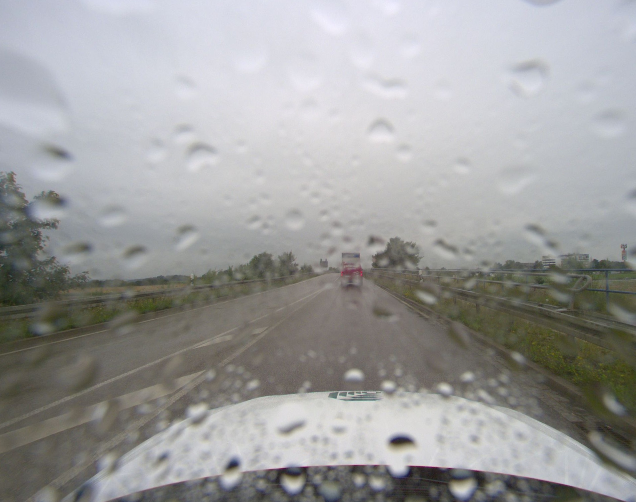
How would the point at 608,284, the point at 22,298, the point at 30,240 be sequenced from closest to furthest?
the point at 608,284, the point at 22,298, the point at 30,240

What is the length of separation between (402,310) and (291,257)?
48.7 meters

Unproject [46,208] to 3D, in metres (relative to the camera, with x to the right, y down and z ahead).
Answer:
(-9.71, -1.47, 12.92)

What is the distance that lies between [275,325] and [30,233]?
9866 millimetres

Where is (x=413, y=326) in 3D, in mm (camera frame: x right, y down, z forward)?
(2481, 1912, 7973)

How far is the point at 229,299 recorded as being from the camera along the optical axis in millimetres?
17920

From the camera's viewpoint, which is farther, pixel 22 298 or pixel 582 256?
pixel 22 298

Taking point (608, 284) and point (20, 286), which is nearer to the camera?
point (608, 284)

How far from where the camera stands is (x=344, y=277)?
85.6 ft

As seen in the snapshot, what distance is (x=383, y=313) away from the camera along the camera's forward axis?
10.5 m

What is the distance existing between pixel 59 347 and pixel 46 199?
752 centimetres

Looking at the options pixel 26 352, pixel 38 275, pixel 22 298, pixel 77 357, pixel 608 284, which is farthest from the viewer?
pixel 38 275

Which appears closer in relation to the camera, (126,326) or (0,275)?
(126,326)

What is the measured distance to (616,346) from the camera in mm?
3449

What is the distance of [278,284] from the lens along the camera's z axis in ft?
92.0

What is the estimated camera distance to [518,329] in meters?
6.33

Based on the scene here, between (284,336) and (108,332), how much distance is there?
5.23 m

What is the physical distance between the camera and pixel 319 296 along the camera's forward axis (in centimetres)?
1717

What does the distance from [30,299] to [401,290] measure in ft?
50.1

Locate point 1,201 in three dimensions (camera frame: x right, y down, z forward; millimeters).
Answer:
(-10733, -1631, 12396)

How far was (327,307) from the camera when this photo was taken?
12.8 metres

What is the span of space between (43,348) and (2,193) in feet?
27.0

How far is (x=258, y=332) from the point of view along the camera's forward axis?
7.97m
